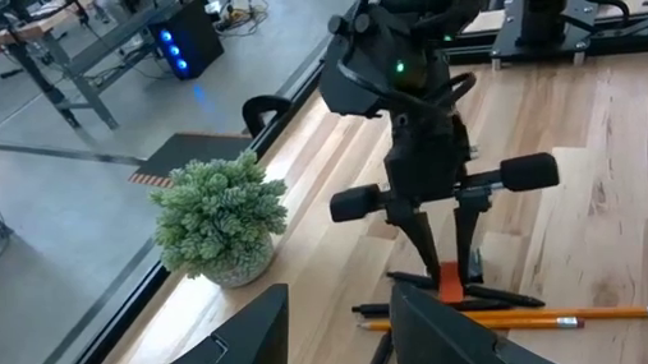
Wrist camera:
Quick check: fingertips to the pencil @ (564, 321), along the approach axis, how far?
197 mm

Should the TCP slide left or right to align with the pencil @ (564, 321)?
right

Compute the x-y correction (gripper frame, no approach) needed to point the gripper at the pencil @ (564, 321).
right 199 mm; down 128 mm

